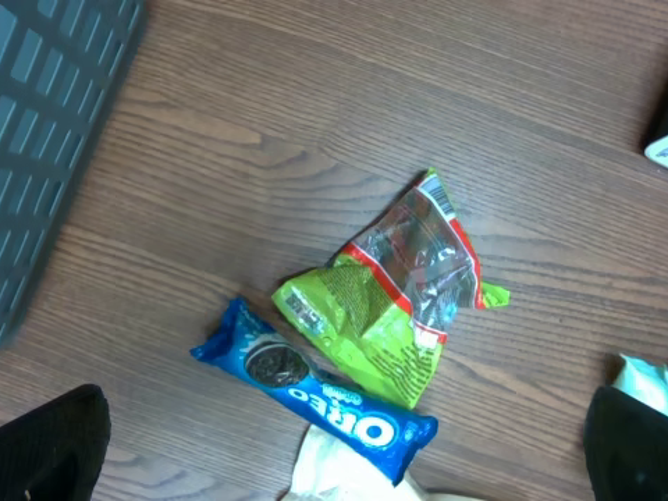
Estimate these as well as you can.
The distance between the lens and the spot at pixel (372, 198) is 37.9 centimeters.
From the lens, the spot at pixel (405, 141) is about 38.1 centimeters away.
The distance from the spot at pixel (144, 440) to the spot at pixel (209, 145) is 25.0 centimeters.
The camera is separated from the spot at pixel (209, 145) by 37.4 centimeters.
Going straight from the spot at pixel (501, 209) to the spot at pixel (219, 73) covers 26.3 centimeters.
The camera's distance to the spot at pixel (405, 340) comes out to 33.7 centimeters.
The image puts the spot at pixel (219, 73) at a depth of 37.4 centimeters.
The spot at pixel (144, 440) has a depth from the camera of 37.3 centimeters.
